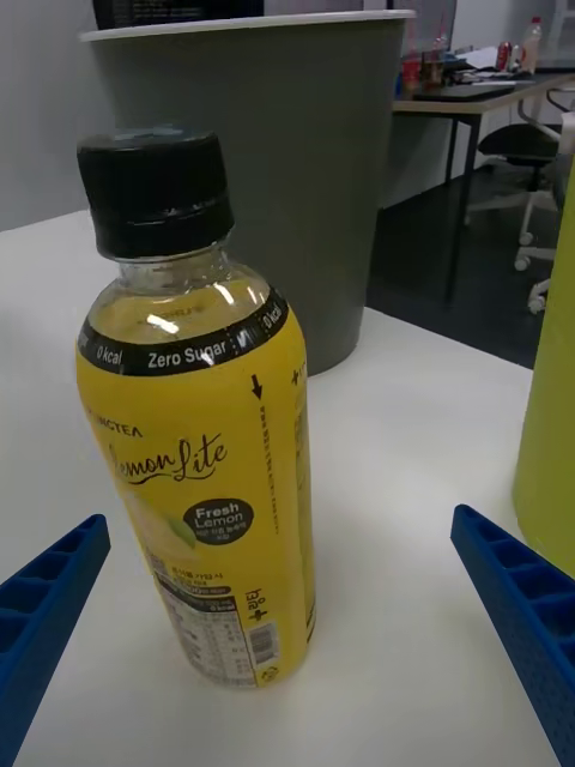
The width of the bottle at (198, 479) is 60 mm.
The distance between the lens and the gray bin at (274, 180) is 270 mm.
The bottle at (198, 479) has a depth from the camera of 121 mm.
